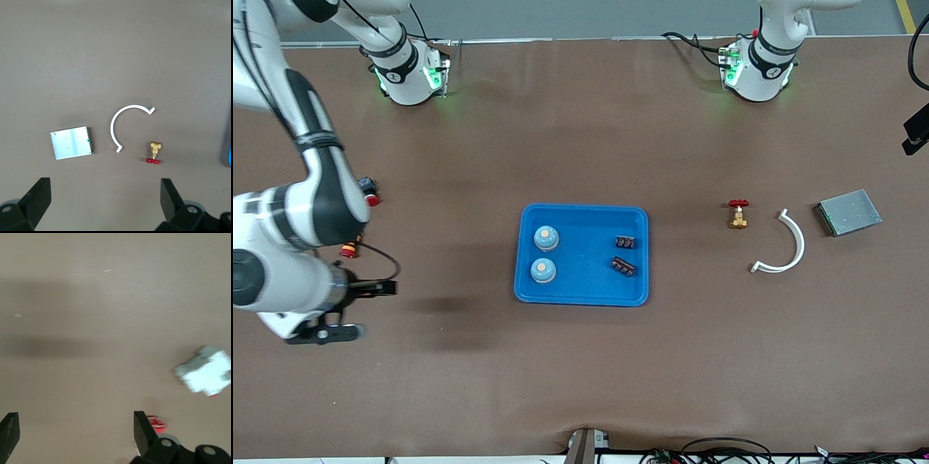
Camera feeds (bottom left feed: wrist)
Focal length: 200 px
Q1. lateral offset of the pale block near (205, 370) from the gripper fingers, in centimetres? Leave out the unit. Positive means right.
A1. 21.2

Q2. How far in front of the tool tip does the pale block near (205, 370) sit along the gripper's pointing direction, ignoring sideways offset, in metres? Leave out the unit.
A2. 0.166

